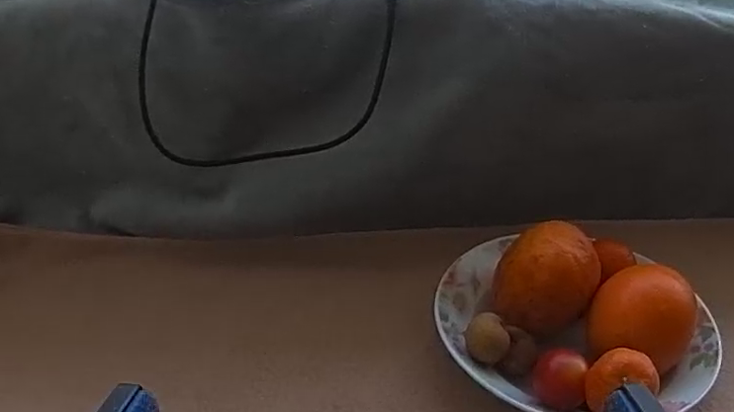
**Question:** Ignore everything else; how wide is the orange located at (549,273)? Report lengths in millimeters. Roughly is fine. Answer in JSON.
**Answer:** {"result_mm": 58}

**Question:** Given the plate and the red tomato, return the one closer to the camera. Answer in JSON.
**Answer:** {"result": "red tomato"}

